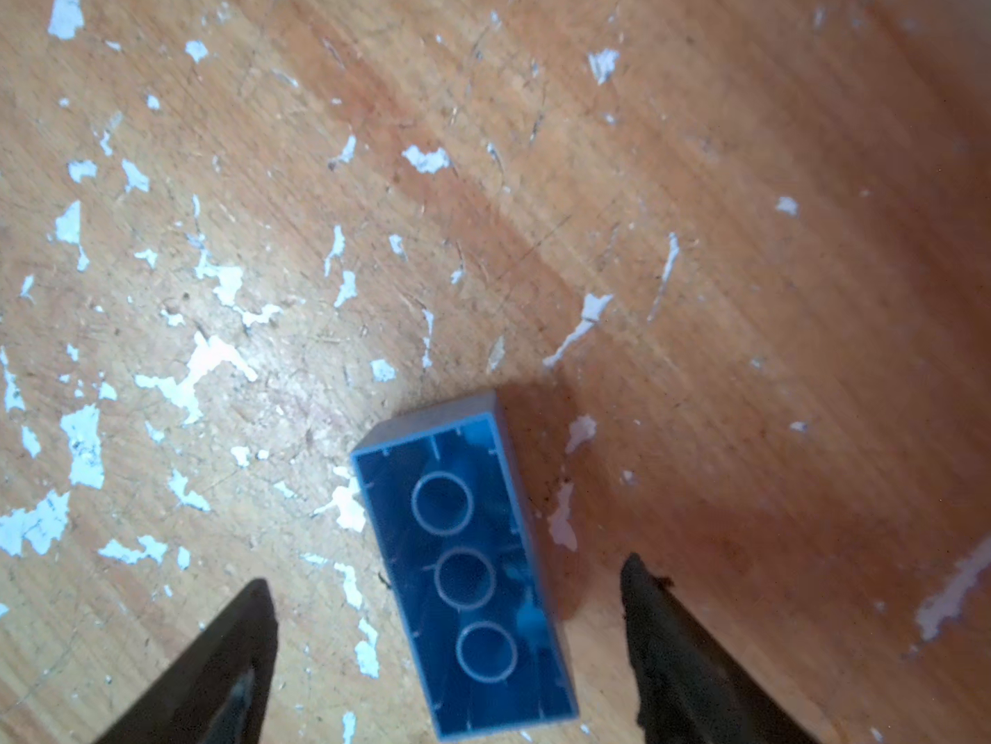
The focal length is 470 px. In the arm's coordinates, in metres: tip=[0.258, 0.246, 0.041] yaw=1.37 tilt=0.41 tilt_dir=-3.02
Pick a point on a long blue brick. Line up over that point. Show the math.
Long blue brick: at (468, 579)
Where the gripper would land: (452, 601)
Offset right in the image ≈ 0.004 m
Offset up in the image ≈ 0.003 m
Image right, in the arm's axes = (cos(yaw), sin(yaw)) = (cos(1.37), sin(1.37)) = (0.199, 0.980)
Image up, in the arm's axes = (-sin(yaw), cos(yaw)) = (-0.980, 0.199)
Move = offset right * image right + offset up * image up = 0.004 * (0.199, 0.980) + 0.003 * (-0.980, 0.199) = (-0.002, 0.005) m
Target = tip + move = (0.258, 0.246) + (-0.002, 0.005) = (0.256, 0.251) m
Length of the move = sqrt((-0.002)^2 + 0.005^2) = 0.005 m
Lined up before moving (within 0.02 m)? 0.005 < 0.02, so yes
